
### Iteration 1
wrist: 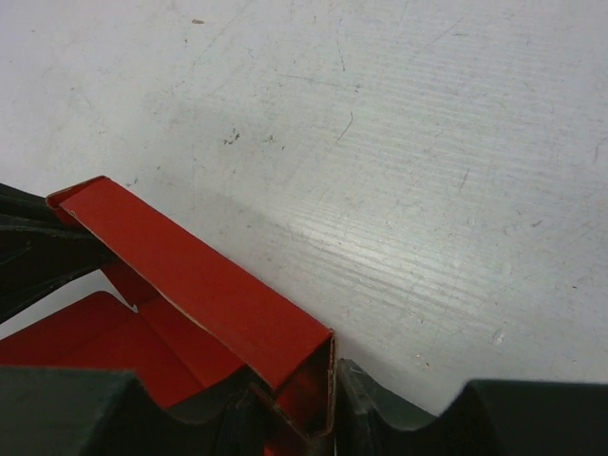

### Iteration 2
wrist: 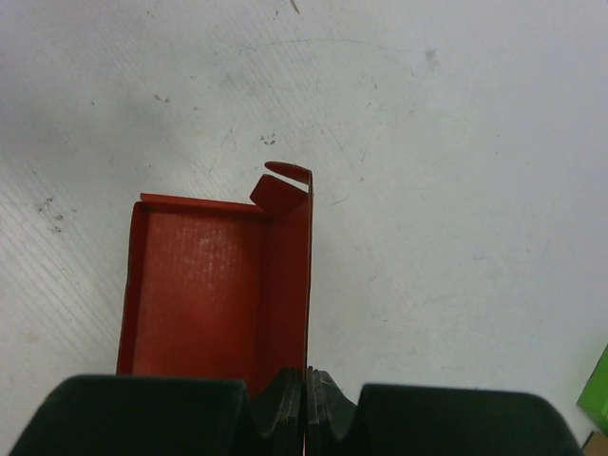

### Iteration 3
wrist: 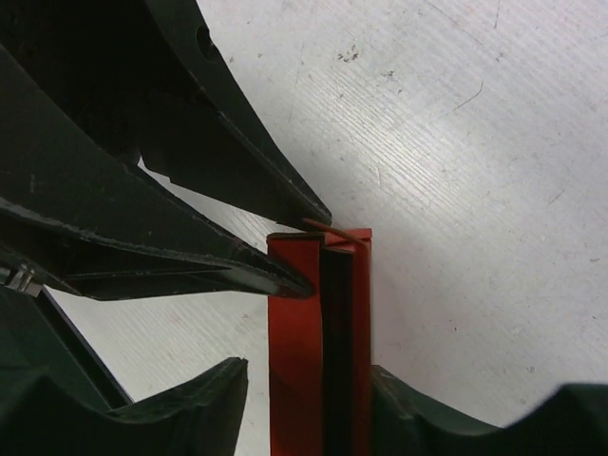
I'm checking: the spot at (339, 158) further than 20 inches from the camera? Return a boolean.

false

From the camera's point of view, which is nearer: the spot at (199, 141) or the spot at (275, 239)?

the spot at (199, 141)

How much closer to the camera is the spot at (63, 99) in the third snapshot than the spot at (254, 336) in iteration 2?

6 inches

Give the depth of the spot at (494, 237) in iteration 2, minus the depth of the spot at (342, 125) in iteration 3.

5 inches

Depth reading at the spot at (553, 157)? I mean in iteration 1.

6 inches

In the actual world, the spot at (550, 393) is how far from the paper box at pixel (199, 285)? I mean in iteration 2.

14 inches

